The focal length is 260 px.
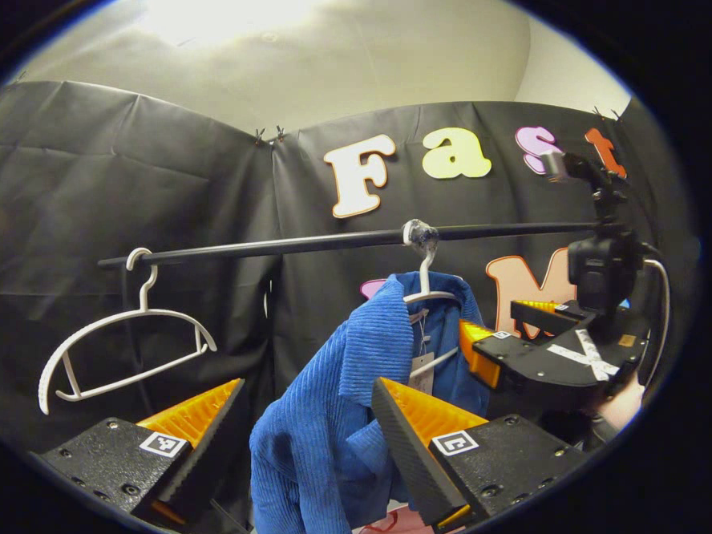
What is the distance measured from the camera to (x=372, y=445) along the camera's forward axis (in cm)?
15.6

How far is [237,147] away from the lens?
0.790 meters

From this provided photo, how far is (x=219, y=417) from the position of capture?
85mm

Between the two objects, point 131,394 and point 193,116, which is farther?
point 193,116

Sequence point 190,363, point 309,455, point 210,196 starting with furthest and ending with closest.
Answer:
point 210,196
point 190,363
point 309,455

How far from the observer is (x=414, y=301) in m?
0.255

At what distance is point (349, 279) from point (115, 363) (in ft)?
2.367

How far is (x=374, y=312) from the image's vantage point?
0.205 metres

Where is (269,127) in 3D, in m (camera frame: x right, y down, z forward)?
(-0.379, -0.758, 0.992)

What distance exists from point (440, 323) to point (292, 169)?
0.861m

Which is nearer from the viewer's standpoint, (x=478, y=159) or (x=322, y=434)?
(x=322, y=434)

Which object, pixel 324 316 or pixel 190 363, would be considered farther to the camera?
pixel 324 316

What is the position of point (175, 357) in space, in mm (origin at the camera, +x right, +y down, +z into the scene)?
(-462, 279, 512)

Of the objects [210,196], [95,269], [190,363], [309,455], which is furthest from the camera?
[210,196]

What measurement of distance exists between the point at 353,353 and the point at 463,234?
205 millimetres

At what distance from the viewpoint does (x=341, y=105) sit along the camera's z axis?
1014 millimetres

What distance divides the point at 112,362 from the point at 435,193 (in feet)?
3.362

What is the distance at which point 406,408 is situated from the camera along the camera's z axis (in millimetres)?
108

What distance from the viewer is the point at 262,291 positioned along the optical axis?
80.6cm

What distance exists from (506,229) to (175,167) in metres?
0.816

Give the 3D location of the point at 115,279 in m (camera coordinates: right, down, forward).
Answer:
(-0.540, 0.035, 0.391)

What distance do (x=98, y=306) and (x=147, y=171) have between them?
431 millimetres

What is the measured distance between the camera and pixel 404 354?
0.189 m
